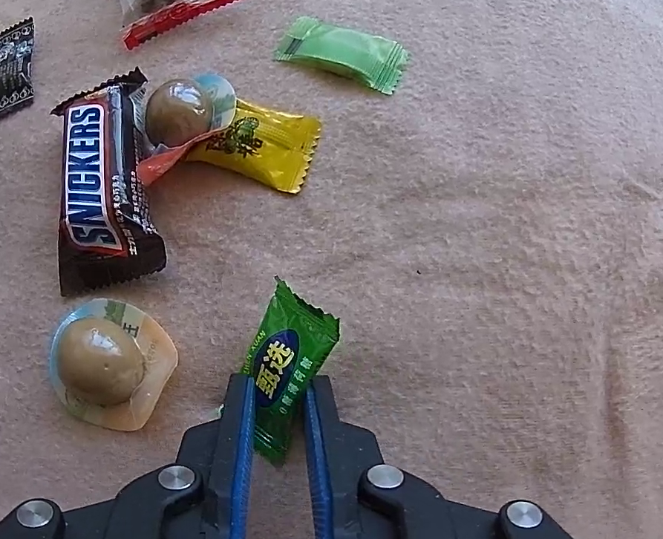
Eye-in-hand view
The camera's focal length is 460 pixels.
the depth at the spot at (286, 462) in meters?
Close to 0.120 meters.
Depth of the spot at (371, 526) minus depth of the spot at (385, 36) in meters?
I'd say -0.090 meters.
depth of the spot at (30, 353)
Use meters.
Close to 0.131 meters.
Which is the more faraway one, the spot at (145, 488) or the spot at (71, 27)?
The spot at (71, 27) lies farther out.
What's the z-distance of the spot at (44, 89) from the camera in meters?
Depth: 0.161 meters.
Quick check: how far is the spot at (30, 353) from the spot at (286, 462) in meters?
Around 0.095 meters, point to point.
